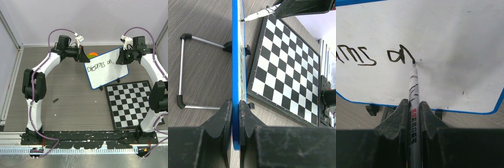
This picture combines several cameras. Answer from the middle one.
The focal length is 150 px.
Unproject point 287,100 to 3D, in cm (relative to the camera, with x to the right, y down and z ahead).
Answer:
(10.1, 4.8, 44.5)

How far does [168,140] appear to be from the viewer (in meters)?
0.031

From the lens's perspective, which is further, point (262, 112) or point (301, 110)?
point (301, 110)

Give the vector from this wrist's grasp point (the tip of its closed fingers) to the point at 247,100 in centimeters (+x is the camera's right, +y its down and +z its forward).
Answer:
(0.7, 2.2, 22.2)

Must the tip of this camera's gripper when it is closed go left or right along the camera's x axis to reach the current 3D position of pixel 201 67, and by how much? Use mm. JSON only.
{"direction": "left", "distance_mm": 90}

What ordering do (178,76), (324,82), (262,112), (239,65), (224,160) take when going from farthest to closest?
(324,82) → (262,112) → (178,76) → (239,65) → (224,160)

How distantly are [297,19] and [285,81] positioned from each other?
34.4cm

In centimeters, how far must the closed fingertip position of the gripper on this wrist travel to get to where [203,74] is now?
18.8

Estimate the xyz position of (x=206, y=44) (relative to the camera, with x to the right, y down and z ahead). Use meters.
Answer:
(-0.103, -0.088, 0.334)

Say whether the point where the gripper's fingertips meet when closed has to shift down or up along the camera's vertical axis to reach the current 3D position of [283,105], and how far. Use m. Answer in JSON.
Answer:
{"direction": "down", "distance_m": 0.040}

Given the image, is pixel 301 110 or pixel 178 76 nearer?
pixel 178 76

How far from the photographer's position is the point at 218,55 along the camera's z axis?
1.146 feet

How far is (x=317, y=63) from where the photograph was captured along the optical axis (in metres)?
0.634

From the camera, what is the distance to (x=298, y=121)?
0.482 metres

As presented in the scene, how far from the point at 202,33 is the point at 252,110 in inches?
8.54

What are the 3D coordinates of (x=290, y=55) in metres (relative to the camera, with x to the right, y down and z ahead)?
(0.126, -0.093, 0.514)

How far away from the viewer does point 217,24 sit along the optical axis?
0.368 metres

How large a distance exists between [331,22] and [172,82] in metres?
0.704

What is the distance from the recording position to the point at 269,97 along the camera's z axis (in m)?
0.398

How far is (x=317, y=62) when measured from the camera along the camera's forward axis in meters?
0.635

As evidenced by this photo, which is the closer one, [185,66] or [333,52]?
[185,66]

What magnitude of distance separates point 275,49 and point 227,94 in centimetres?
22.2

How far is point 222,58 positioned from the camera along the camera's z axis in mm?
353

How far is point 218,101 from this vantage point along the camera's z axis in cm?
32.1

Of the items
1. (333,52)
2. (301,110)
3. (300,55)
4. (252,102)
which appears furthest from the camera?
(333,52)

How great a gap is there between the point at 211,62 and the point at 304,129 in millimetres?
317

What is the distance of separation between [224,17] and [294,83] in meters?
0.283
